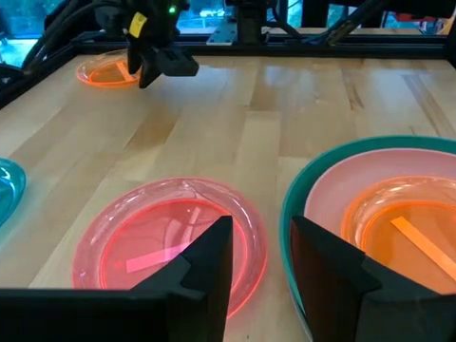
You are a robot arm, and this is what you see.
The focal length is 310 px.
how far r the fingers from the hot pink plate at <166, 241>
approximately 181 millimeters
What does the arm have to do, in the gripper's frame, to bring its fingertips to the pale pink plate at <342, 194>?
84 millimeters right / 50 millimeters down / 145 millimeters forward
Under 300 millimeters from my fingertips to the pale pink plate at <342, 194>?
yes
